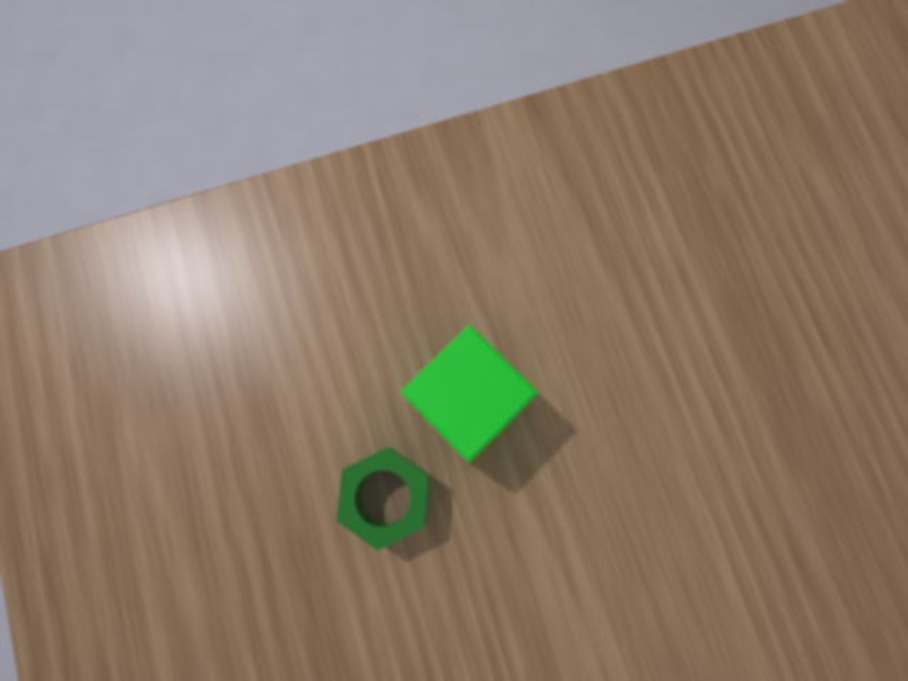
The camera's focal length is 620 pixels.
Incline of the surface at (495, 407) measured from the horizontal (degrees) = 0
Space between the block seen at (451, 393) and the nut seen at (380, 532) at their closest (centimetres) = 1.7
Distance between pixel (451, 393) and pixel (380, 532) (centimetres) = 6.9
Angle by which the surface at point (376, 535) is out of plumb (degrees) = 90
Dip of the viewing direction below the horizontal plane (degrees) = 79
